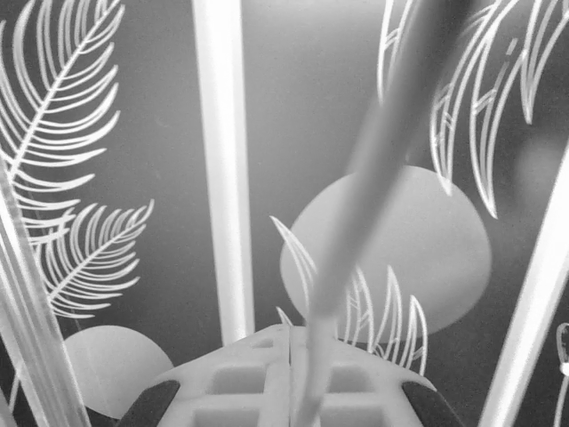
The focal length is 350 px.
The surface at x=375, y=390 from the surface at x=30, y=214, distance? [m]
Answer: 0.448
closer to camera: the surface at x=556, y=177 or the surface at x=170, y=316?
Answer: surface at x=556, y=177
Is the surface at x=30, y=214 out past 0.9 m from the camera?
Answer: no
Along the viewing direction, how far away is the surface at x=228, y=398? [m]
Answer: 0.059
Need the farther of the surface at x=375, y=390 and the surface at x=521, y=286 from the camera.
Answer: surface at x=521, y=286
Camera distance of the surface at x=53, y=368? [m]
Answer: 0.465
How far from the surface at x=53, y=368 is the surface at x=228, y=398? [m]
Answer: 0.532
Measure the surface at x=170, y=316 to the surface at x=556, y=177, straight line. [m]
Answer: 0.452
